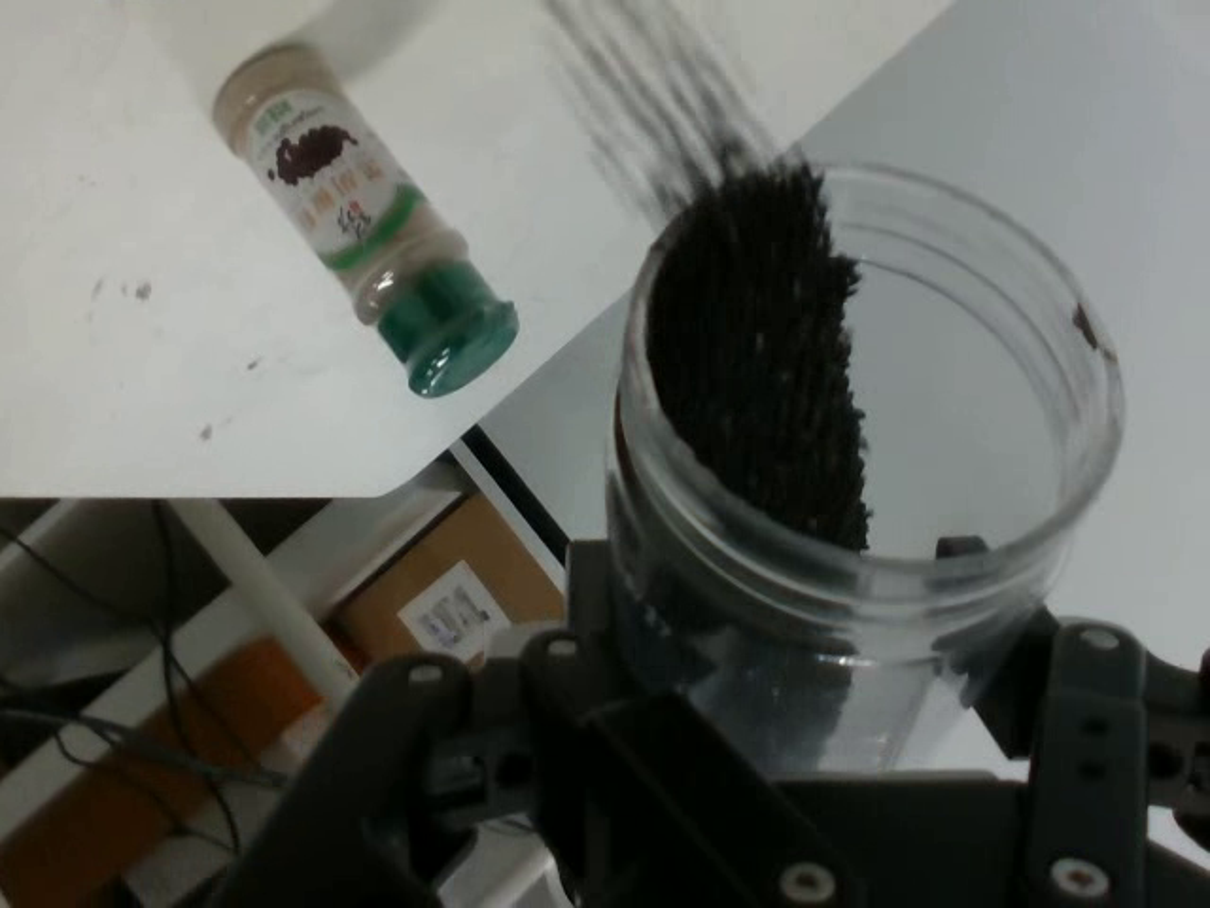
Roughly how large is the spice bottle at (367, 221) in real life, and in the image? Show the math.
True size ≈ 10.8 cm
Opposite edges: (247, 61), (482, 374)
Size in the image = √((482 − 247)² + (374 − 61)²) = 391 px
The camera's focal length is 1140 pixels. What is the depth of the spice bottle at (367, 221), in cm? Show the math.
Distance from the camera = focal length × true size / size in the image = 1140 × 10.8 / 391 = 31.5 cm
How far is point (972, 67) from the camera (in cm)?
78.8
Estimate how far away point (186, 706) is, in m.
1.196
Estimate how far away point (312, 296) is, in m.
0.465
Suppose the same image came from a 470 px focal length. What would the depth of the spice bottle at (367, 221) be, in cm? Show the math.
Distance from the camera = focal length × true size / size in the image = 470 × 10.8 / 391 = 13.0 cm
